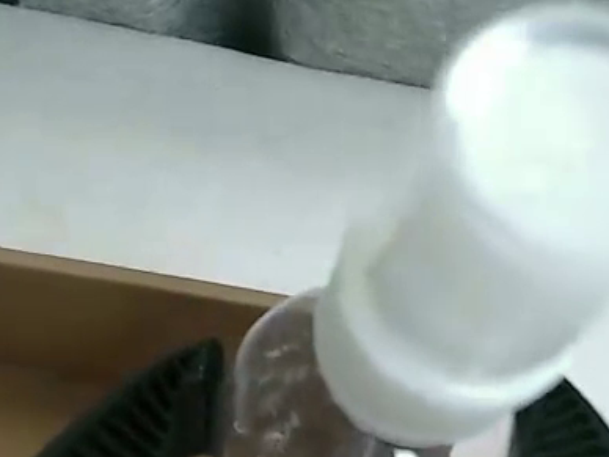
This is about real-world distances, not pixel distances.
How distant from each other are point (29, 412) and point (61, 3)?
16.2 centimetres

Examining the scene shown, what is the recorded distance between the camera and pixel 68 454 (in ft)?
0.311

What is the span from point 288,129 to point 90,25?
0.091m

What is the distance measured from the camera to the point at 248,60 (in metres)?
0.286

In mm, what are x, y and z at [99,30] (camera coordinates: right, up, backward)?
(-81, 78, -283)

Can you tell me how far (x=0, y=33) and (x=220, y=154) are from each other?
0.099m

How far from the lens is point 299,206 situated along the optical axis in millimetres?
247

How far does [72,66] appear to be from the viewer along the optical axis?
0.270 m

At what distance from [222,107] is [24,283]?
12.4cm

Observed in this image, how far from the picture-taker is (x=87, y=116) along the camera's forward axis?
257mm

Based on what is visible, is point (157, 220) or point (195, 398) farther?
point (157, 220)

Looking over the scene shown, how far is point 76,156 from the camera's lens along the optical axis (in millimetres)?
245

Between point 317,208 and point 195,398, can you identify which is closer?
point 195,398

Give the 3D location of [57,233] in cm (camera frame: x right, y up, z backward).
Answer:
(-7.9, -0.2, -22.5)

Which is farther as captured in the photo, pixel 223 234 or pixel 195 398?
pixel 223 234

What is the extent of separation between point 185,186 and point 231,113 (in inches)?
1.54

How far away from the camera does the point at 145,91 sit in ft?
0.880

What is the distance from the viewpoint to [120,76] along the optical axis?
271 millimetres

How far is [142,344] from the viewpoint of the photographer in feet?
0.592

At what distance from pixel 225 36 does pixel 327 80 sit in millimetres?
44

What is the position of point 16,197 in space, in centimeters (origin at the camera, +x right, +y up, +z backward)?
(-9.4, 1.0, -23.1)
